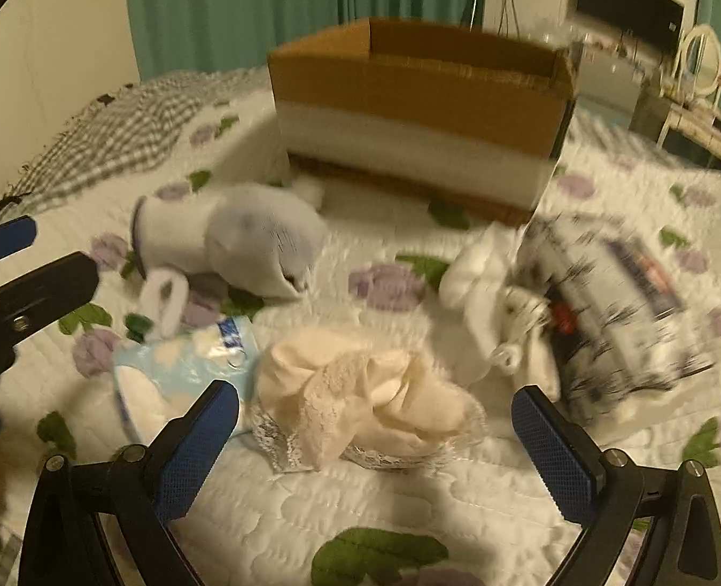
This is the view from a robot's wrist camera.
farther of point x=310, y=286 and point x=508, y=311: Point x=310, y=286.
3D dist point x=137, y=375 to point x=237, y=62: 142cm.
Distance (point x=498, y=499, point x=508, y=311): 9cm.
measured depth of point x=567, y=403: 13cm.
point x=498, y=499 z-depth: 11cm.
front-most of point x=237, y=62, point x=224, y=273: Point x=224, y=273.
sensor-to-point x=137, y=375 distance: 12cm.
